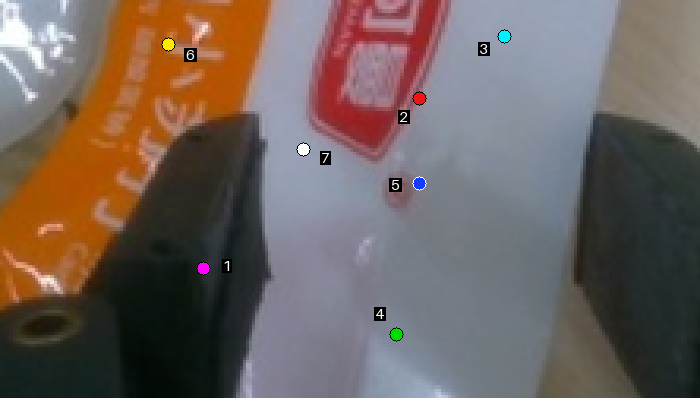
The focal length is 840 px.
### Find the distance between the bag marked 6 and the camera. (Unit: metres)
0.150

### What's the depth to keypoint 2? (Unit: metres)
0.121

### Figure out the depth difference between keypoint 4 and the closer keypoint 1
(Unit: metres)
0.044

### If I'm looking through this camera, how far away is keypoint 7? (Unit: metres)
0.124

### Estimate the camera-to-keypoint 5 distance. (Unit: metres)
0.119

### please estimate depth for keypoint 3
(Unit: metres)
0.114

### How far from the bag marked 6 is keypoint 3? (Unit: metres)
0.065

